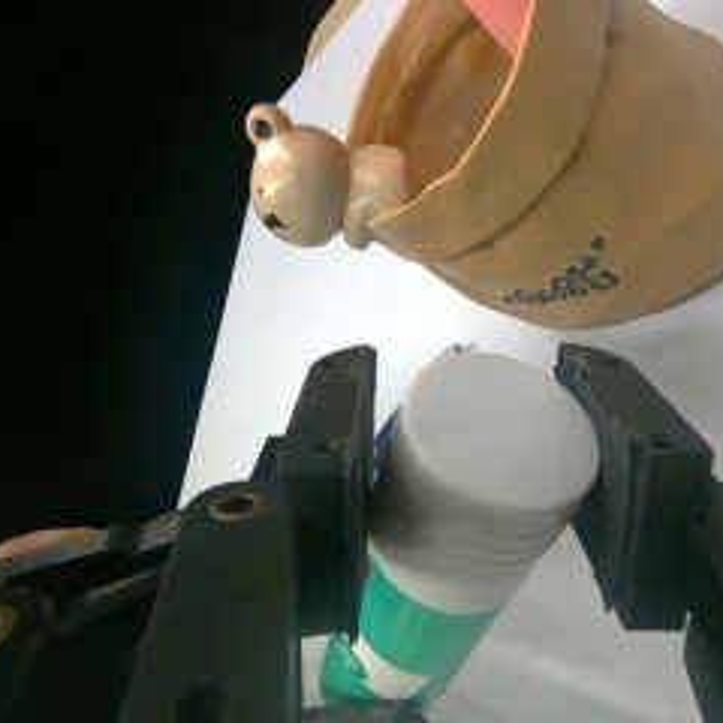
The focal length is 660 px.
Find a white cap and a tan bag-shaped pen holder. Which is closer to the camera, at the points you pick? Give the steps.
White cap: pixel (495, 444), depth ≈ 8.2 cm
Tan bag-shaped pen holder: pixel (613, 182), depth ≈ 12.8 cm
Compare the depths: 8.2 < 12.8
Closer: white cap
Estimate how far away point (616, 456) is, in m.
0.078
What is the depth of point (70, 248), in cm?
107.0
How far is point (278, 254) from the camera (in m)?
0.474
